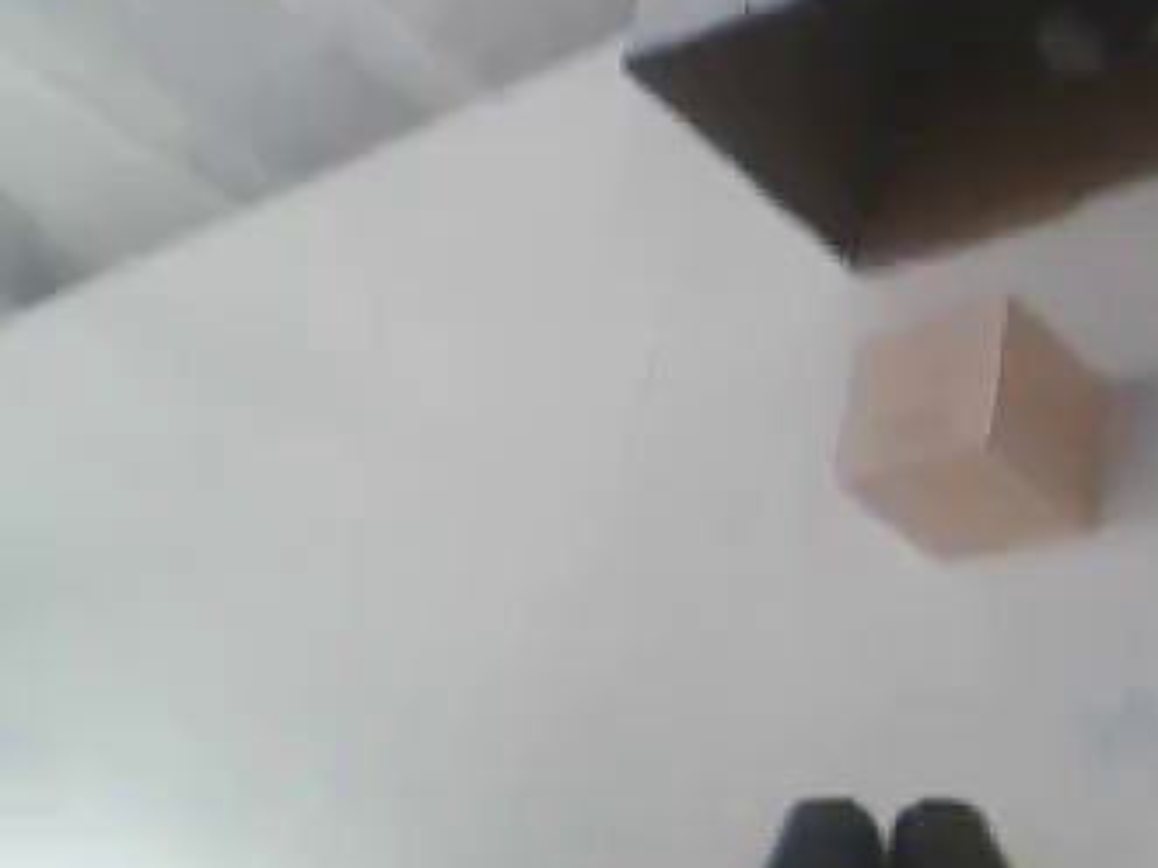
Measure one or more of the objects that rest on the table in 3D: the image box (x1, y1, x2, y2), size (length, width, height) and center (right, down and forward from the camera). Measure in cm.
wooden block: [840, 298, 1109, 556]; [6.2, 5.7, 6.1]; [12.9, 0.1, 53.7] cm

